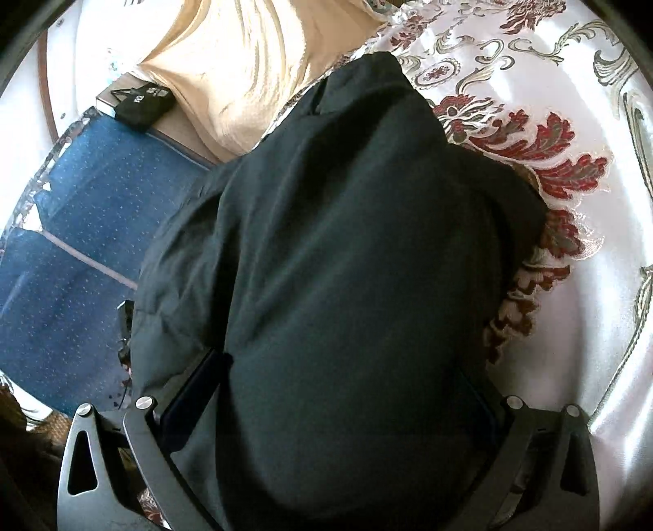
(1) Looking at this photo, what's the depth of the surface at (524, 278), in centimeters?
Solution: ~10.8 cm.
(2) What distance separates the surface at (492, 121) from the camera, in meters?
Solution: ~0.146 m.
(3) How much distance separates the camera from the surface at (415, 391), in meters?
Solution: ~0.071 m.
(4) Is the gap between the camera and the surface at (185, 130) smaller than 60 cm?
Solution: No.
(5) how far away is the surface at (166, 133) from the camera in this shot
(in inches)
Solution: ~41.3 in.
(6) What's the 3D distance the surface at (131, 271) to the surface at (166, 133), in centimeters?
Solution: ~83.2 cm.
